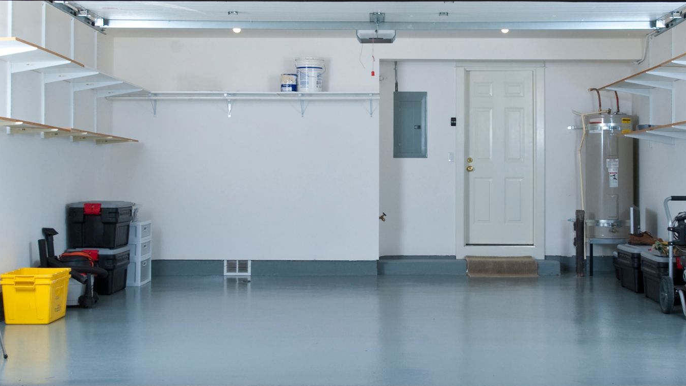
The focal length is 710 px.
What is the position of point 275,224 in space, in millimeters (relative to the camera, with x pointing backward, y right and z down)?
(-8024, -751, 343)

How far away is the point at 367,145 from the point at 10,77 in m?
3.70

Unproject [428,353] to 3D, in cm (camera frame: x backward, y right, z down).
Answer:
(-453, 54, 101)

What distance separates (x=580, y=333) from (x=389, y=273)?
319cm

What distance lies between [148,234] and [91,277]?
4.49 ft

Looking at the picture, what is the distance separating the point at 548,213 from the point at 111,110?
5.11 m

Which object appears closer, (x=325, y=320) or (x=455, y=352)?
(x=455, y=352)

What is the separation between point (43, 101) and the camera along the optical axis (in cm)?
617

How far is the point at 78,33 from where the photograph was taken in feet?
22.2

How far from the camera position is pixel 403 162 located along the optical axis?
8359 mm

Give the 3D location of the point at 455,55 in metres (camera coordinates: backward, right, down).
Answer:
(-7.99, 1.27, -1.55)

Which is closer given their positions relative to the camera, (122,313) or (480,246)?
(122,313)

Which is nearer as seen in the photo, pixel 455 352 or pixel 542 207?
pixel 455 352

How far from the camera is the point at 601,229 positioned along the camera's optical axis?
7685 mm

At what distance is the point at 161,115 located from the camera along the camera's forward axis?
26.3 feet

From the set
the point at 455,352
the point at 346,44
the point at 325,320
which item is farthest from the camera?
the point at 346,44

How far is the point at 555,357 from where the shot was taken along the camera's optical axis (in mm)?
4397

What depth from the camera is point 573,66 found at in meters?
8.21

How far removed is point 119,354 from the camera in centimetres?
458

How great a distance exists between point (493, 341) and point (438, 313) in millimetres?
998

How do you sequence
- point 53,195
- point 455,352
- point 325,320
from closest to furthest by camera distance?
point 455,352 < point 325,320 < point 53,195

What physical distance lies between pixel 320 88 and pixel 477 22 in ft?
6.61

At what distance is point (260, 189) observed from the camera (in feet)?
26.4
